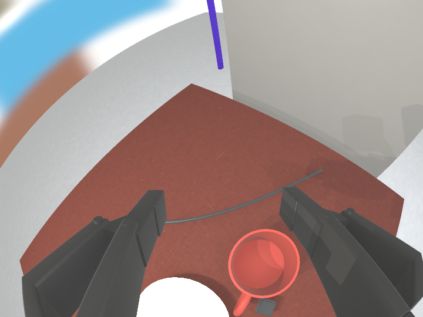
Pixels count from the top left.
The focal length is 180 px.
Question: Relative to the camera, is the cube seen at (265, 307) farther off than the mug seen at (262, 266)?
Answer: nope

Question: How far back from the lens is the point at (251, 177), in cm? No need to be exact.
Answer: 32cm

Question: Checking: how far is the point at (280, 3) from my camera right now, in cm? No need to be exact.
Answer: 32cm

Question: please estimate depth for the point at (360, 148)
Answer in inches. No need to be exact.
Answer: 18in

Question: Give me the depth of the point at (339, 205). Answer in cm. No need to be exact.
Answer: 26cm

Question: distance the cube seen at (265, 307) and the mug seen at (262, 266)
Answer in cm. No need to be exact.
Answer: 6cm

